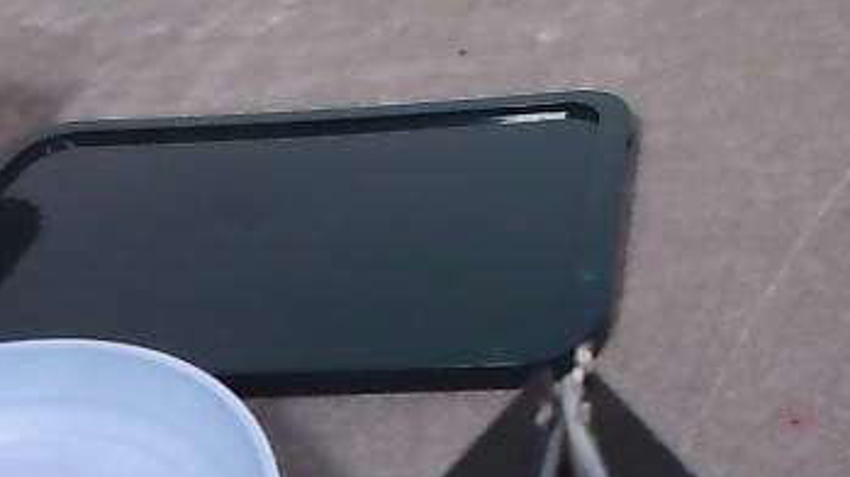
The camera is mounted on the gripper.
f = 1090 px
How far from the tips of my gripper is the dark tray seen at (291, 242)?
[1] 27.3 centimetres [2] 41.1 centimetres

1

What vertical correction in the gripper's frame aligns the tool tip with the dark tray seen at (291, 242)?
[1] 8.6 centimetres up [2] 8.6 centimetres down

2

